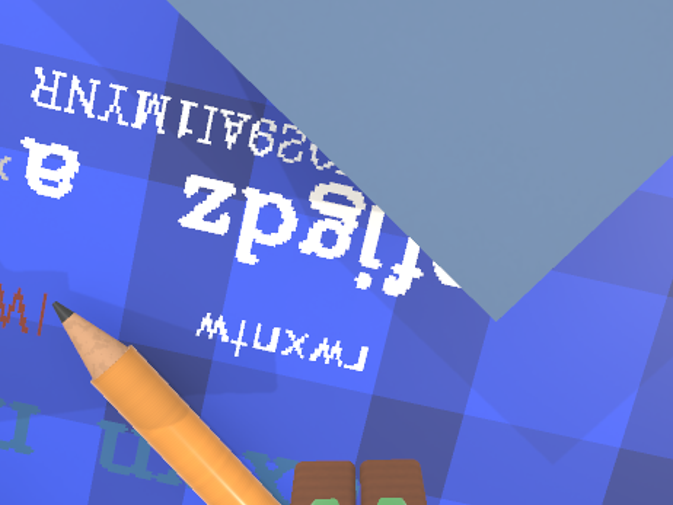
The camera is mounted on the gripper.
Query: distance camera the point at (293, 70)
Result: 8.2 cm.
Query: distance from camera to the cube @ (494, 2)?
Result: 8.1 cm.
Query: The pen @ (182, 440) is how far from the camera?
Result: 14.8 cm.
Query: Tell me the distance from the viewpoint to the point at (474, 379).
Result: 15.5 cm.
